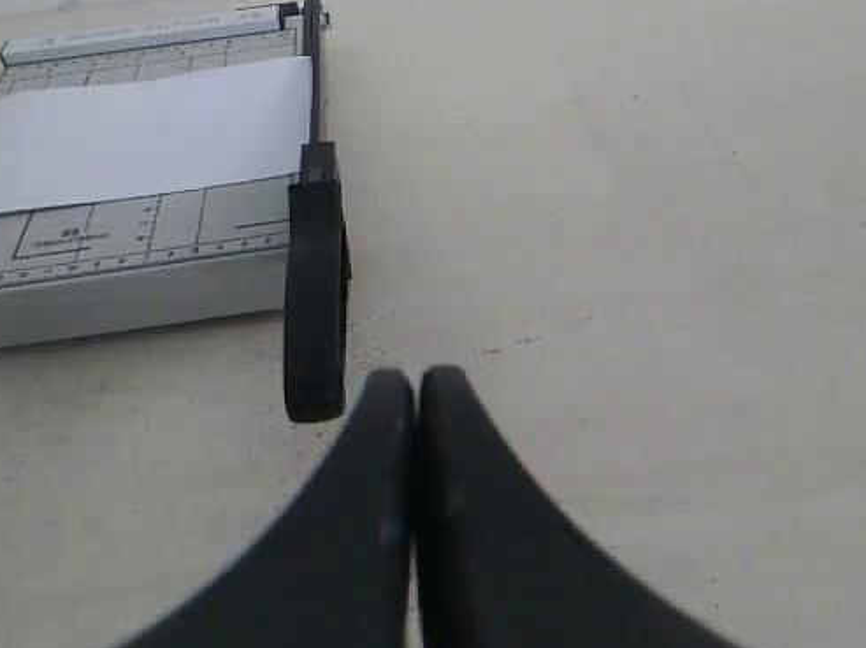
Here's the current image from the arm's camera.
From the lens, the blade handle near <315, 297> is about 28.5 centimetres away.
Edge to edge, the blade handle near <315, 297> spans 2.0 centimetres.
